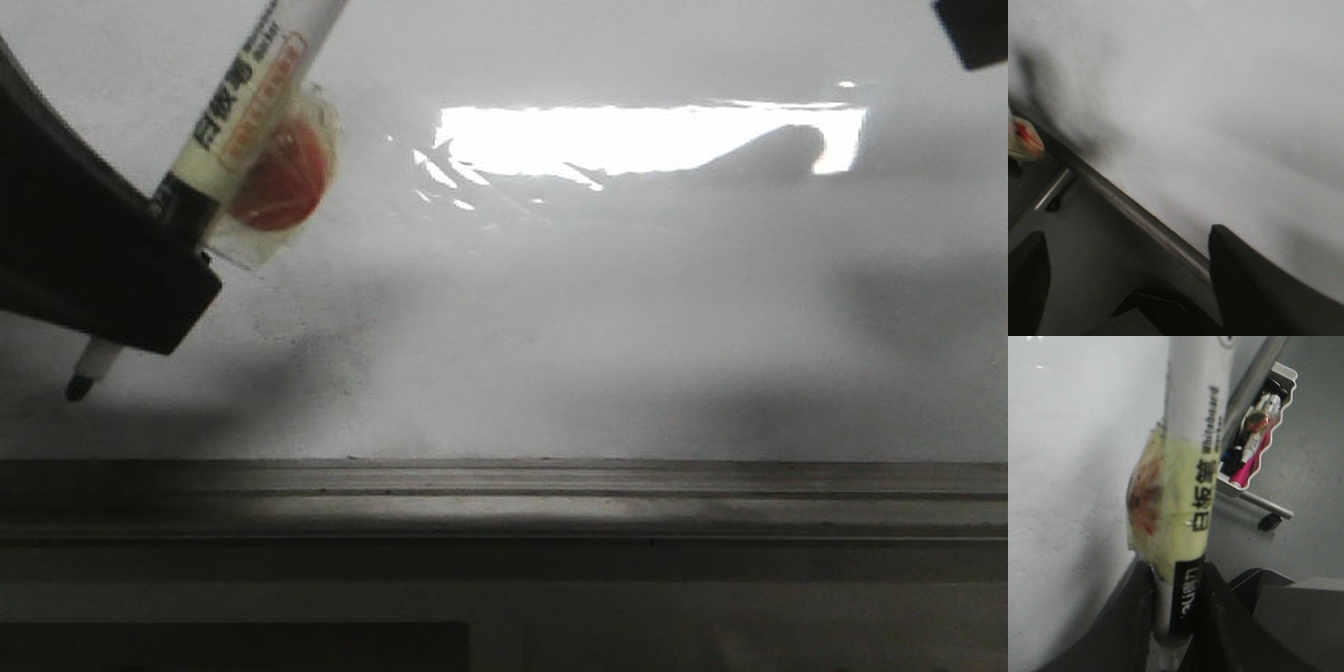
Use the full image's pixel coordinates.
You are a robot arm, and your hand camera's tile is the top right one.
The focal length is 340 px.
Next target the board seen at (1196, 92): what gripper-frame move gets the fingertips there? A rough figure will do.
right: 0.04 m, up: 0.04 m, forward: 0.10 m
